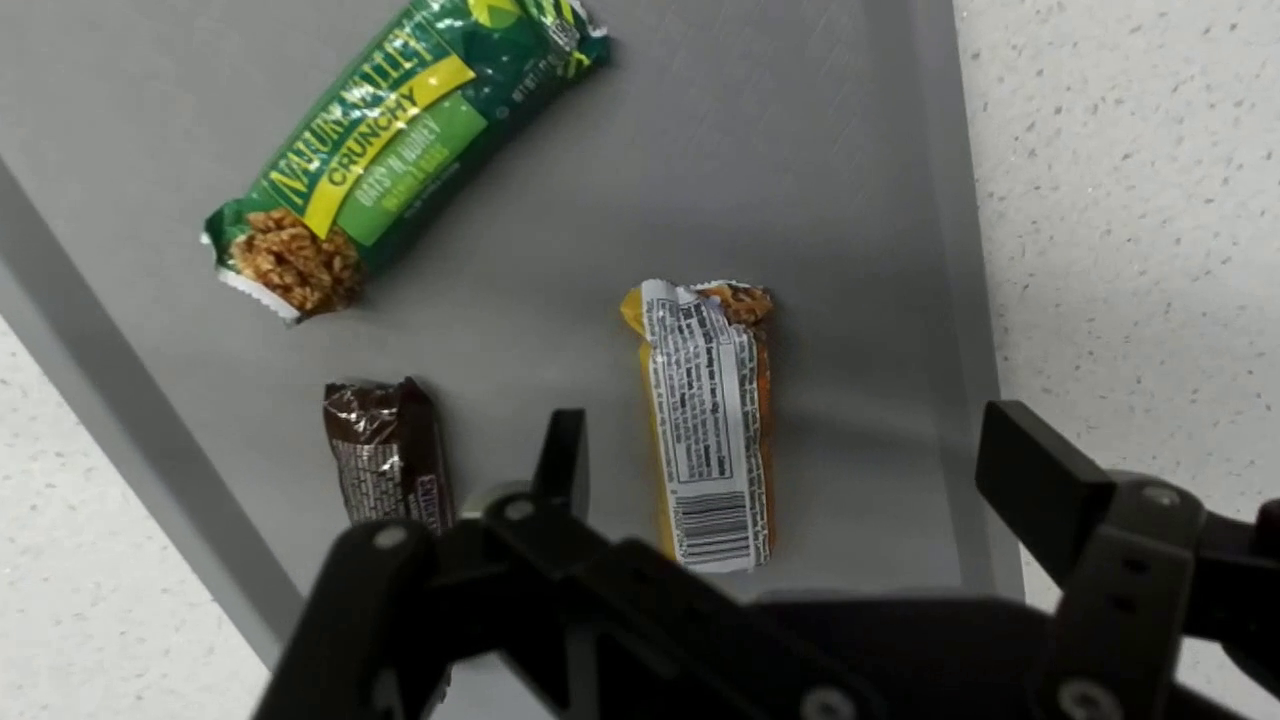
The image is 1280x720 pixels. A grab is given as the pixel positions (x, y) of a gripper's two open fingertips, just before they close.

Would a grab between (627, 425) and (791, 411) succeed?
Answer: Yes

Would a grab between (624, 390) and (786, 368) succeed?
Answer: Yes

